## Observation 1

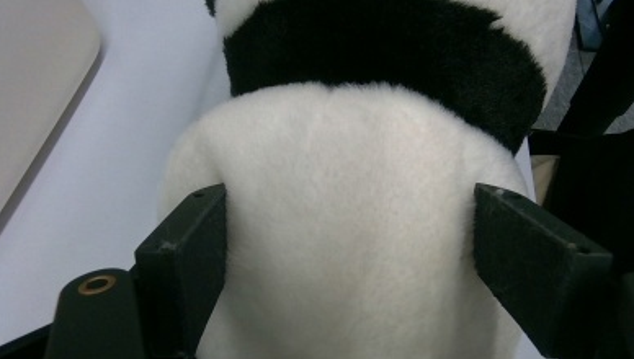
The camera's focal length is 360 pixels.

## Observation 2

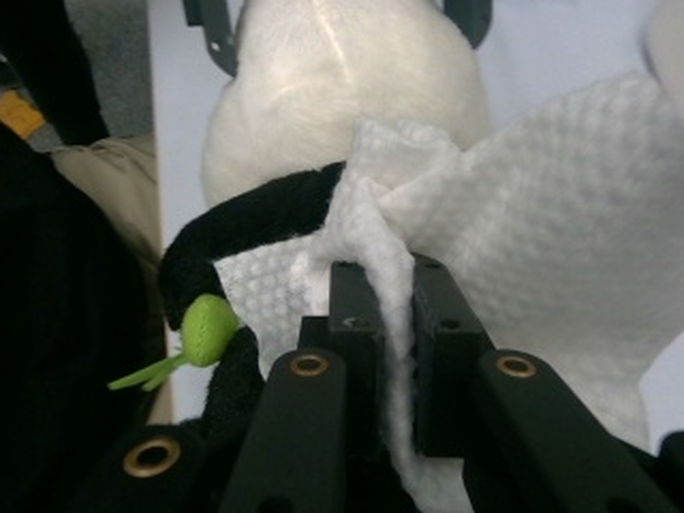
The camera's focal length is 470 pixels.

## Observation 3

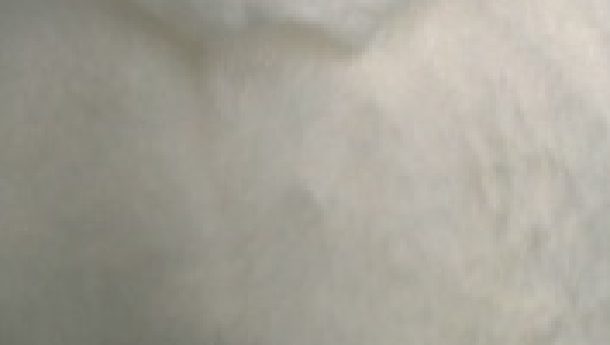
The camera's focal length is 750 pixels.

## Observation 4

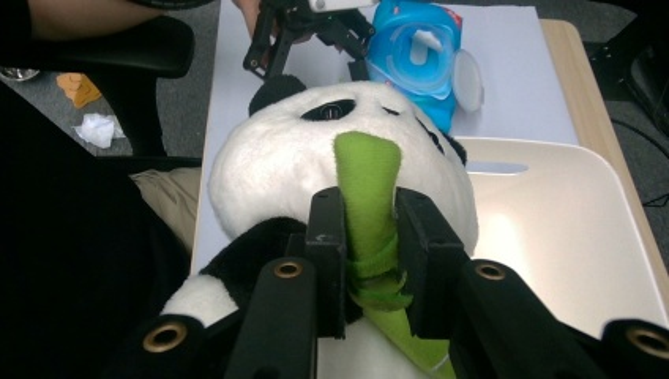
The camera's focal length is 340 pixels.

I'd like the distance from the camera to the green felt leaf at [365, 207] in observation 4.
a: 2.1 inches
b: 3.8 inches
b: 3.8 inches
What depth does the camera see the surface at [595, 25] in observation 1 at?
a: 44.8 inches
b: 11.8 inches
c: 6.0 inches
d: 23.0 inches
a: 44.8 inches
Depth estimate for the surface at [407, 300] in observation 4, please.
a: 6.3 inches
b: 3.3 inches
b: 3.3 inches
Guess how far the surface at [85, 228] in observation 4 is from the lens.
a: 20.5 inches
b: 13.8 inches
b: 13.8 inches
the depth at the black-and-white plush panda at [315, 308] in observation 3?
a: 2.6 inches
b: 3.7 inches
a: 2.6 inches
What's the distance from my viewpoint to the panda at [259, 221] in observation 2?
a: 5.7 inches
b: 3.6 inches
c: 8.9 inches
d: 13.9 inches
a: 5.7 inches
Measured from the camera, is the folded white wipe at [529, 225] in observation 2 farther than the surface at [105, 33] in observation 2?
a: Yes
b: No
b: No
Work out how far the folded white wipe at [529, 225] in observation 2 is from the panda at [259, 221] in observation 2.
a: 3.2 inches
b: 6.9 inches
a: 3.2 inches
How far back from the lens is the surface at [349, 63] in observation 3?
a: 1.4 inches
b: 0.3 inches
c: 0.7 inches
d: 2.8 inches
d: 2.8 inches
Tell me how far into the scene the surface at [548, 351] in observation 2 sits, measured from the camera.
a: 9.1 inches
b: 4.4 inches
b: 4.4 inches
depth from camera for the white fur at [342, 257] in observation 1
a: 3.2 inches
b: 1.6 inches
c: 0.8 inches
a: 3.2 inches
